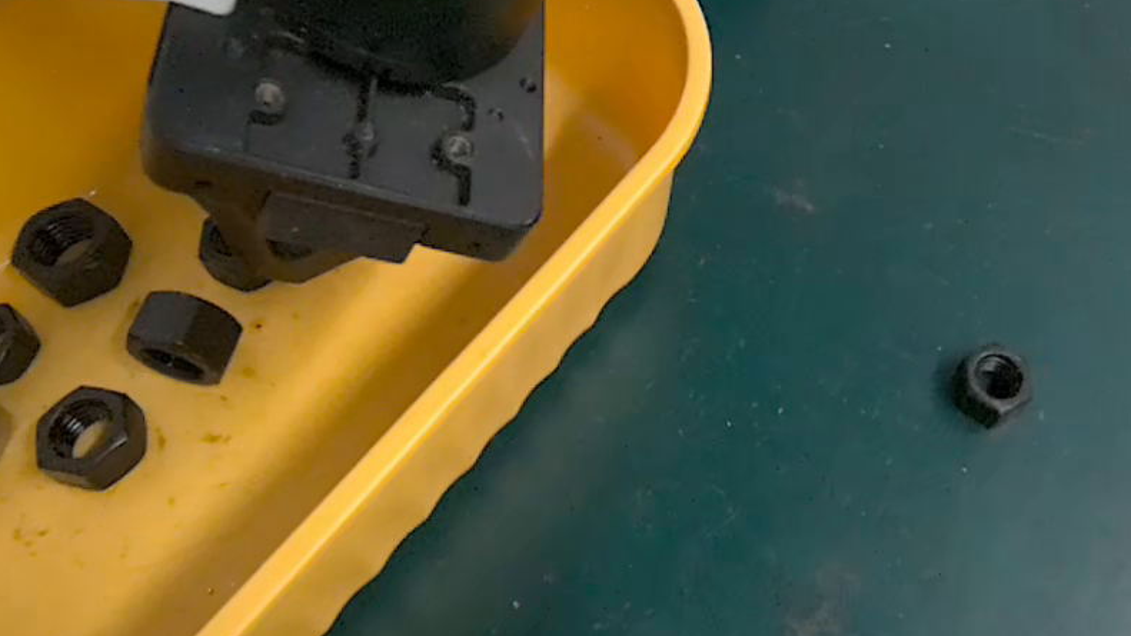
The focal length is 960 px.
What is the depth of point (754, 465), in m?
0.247
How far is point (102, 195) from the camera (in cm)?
27.5
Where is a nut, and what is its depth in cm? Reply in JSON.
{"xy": [70, 255], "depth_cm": 26.4}
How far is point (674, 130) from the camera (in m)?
0.218
